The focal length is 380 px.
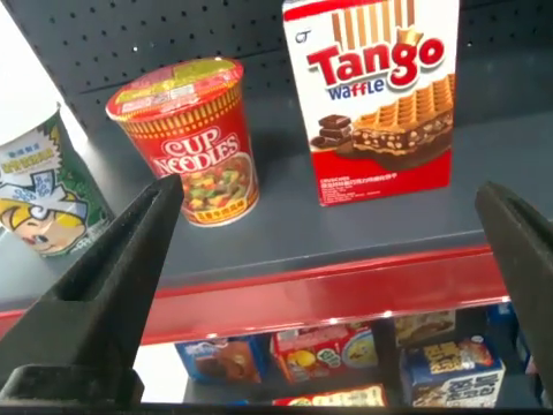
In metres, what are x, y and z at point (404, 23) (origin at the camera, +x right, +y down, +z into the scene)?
(0.071, -0.101, 0.204)

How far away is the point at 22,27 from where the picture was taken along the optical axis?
483 mm

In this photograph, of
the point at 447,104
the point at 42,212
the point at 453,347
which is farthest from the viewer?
the point at 453,347

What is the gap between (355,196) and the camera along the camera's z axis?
281 millimetres

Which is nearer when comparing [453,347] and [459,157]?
[459,157]

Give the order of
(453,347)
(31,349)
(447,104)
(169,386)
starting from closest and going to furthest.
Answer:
1. (31,349)
2. (447,104)
3. (453,347)
4. (169,386)

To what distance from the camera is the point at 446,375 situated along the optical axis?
1.382ft

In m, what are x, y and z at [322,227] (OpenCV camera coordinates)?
(0.033, 0.015, 0.271)

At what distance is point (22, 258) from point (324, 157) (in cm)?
27.1

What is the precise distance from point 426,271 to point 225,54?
14.31 inches

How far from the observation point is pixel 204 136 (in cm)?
24.8

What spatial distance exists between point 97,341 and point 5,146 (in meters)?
0.242

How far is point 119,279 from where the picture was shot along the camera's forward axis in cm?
8.6

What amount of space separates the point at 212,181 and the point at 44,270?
0.163 metres

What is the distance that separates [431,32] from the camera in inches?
8.11

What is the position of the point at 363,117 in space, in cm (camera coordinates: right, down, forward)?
(5.6, -5.8, 24.0)

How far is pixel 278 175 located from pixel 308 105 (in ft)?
0.351

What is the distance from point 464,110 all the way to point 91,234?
14.24 inches

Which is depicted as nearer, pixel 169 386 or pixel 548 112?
pixel 548 112

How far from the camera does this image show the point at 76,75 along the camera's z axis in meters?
0.513

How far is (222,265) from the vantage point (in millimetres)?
264

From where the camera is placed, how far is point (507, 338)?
0.582 m

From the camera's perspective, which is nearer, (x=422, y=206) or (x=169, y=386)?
(x=422, y=206)
